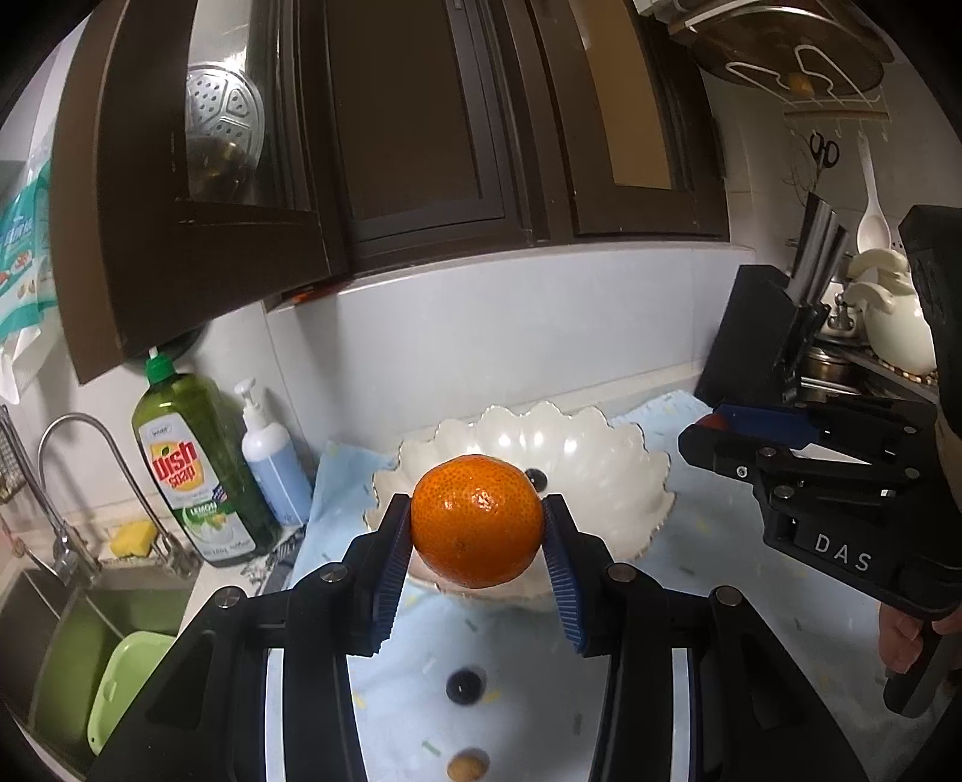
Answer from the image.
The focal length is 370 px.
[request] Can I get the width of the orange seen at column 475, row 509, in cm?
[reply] Something like 4.0 cm.
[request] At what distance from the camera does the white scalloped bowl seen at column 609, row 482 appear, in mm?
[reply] Approximately 362 mm.
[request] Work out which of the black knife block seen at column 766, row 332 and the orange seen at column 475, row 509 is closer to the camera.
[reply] The orange is nearer the lens.
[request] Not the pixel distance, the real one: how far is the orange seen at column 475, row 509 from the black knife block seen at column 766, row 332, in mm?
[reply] They're about 451 mm apart.
